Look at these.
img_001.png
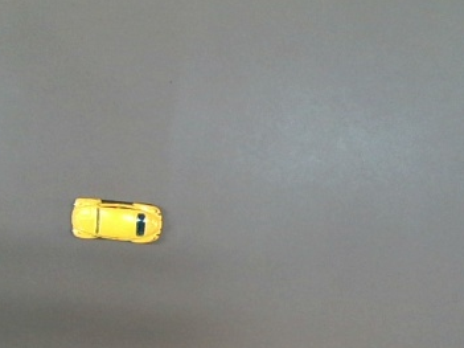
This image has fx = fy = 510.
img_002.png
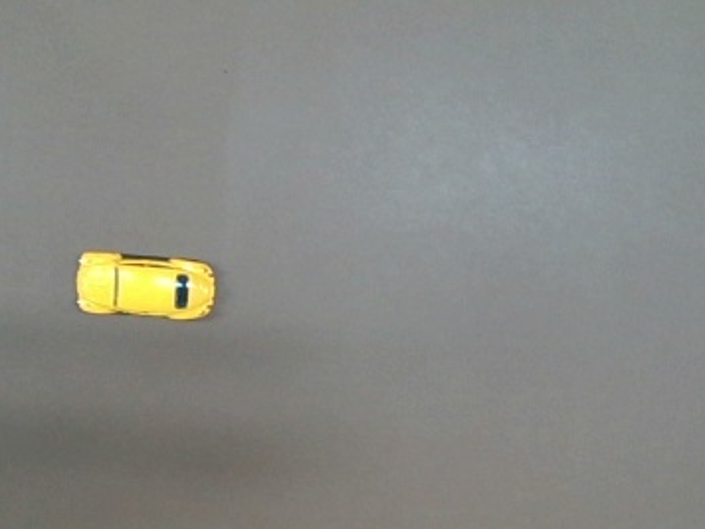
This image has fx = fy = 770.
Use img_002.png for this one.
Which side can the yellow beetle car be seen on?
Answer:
left
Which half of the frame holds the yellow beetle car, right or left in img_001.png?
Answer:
left
